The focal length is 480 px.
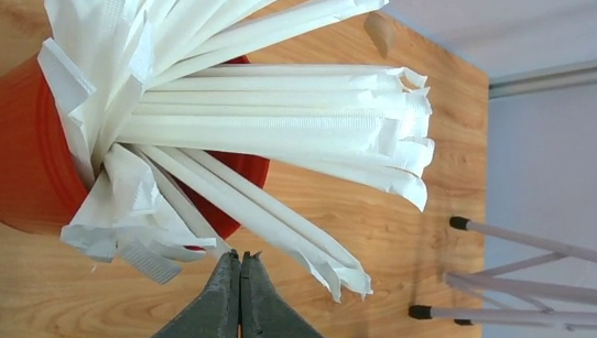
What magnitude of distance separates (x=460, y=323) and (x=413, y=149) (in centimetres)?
63.5

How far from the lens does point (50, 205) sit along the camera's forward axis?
0.19 metres

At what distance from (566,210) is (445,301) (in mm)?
258

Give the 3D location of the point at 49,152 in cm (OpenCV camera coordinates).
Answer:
(-9.1, -0.6, 16.6)

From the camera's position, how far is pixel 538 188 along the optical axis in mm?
827

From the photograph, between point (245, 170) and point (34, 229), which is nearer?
point (245, 170)

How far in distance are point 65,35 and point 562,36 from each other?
72.6 centimetres

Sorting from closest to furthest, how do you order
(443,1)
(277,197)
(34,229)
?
1. (34,229)
2. (277,197)
3. (443,1)

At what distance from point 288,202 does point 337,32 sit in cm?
20.0

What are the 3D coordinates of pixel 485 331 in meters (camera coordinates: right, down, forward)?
(0.319, 0.282, 0.835)

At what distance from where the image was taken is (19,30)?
28.8 cm

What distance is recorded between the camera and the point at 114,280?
1.065 ft

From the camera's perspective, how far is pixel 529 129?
0.85m

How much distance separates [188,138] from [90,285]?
0.536ft

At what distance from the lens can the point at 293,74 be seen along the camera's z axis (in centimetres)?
20.7

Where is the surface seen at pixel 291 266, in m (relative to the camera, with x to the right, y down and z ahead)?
(-0.008, 0.097, 0.466)

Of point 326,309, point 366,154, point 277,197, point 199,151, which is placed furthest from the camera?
point 326,309

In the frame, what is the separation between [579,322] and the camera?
1.807 feet

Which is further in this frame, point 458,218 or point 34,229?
point 458,218

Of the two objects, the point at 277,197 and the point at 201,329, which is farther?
the point at 277,197

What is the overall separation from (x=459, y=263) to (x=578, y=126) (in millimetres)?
292

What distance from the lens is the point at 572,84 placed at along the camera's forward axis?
81.9 cm

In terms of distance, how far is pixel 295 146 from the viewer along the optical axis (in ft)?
0.66
